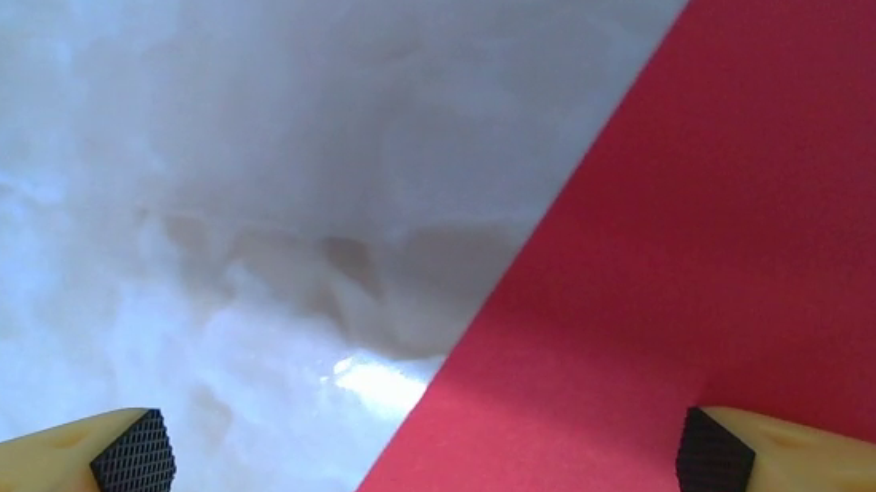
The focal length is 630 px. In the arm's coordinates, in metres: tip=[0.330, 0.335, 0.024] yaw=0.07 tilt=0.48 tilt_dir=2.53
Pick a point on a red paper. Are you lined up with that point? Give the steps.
Red paper: at (731, 253)
Going straight down, the gripper lands at: (460, 393)
Error right in the image ≈ 0.041 m
Error up in the image ≈ 0.028 m
Image right, in the arm's axes = (cos(yaw), sin(yaw)) = (cos(0.07), sin(0.07)) = (0.998, 0.070)
Image up, in the arm's axes = (-sin(yaw), cos(yaw)) = (-0.070, 0.998)
Move = error right × image right + error up × image up = 0.041 × (0.998, 0.070) + 0.028 × (-0.070, 0.998) = (0.039, 0.031) m
Target = tip + move = (0.330, 0.335) + (0.039, 0.031) = (0.369, 0.366) m
Length of the move = √(0.039² + 0.031²) = 0.050 m
Lined up (within 0.02 m)? 0.050 ≥ 0.02, so no
